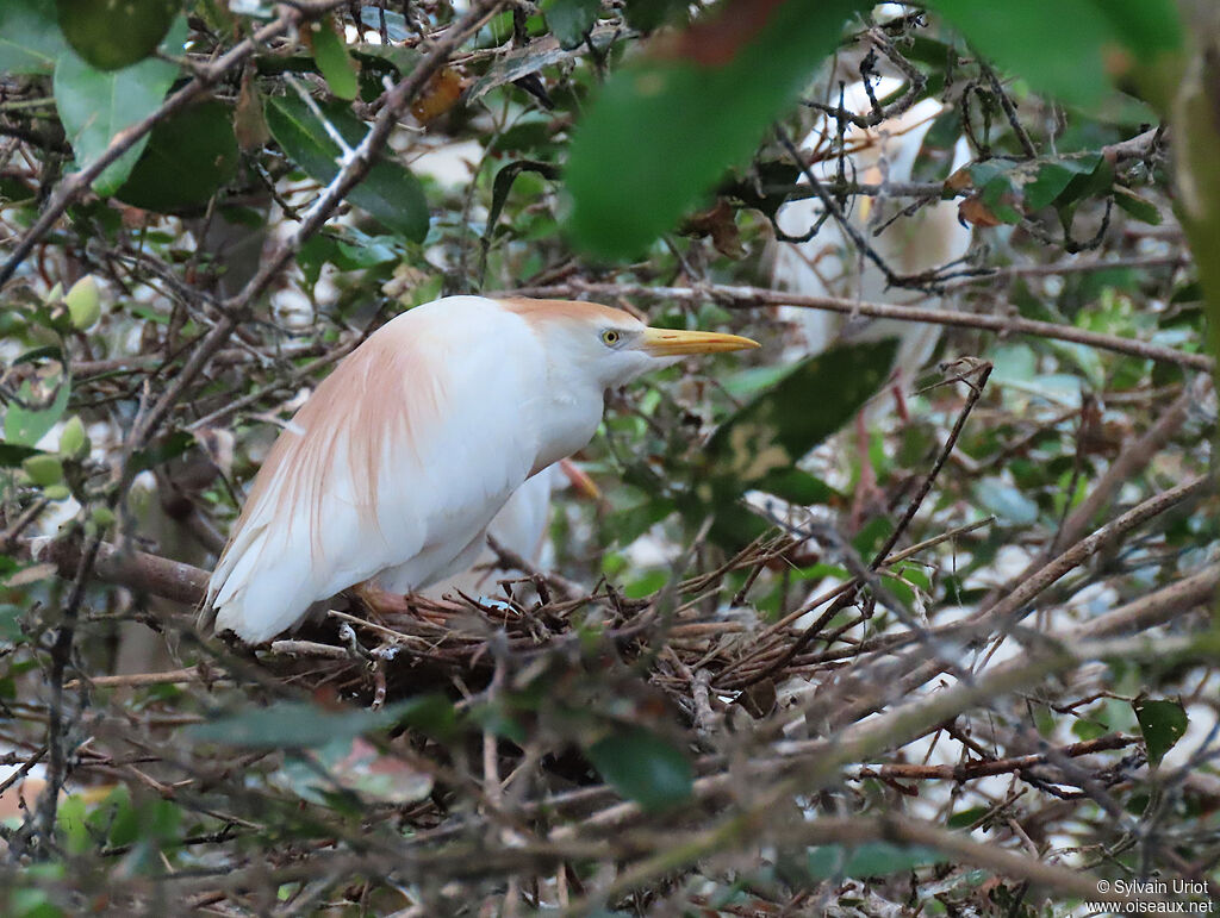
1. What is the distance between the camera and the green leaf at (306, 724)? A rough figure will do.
The green leaf at (306, 724) sits about 66 cm away.
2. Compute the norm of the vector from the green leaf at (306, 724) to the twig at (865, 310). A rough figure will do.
That's roughly 47 cm.
